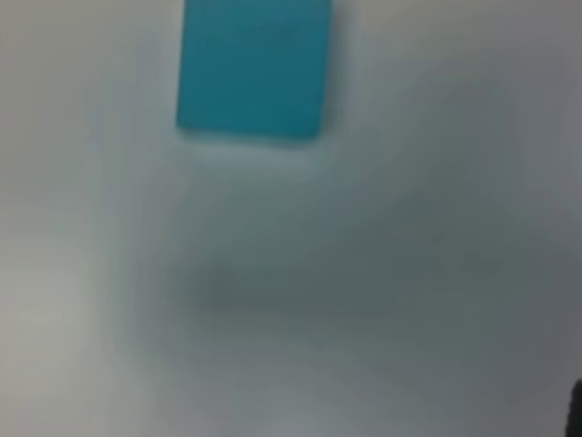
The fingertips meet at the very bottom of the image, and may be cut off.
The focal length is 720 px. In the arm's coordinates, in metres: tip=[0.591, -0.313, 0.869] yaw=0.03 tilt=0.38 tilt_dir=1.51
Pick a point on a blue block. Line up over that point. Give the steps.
Blue block: at (265, 35)
Going straight down, the gripper lands at: (231, 335)
Error right in the picture ≈ 0.009 m
Error up in the picture ≈ 0.089 m
Picture right, in the arm's axes = (cos(yaw), sin(yaw)) = (cos(0.03), sin(0.03)) = (1.000, 0.030)
Picture up, in the arm's axes = (-sin(yaw), cos(yaw)) = (-0.030, 1.000)
Move = error right · picture right + error up · picture up = 0.009 · (1.000, 0.030) + 0.089 · (-0.030, 1.000) = (0.006, 0.089) m
Target = tip + move = (0.591, -0.313) + (0.006, 0.089) = (0.597, -0.224) m
Length of the move = √(0.006² + 0.089²) = 0.089 m
Already lined up (within 0.02 m)? 0.089 ≥ 0.02, so no
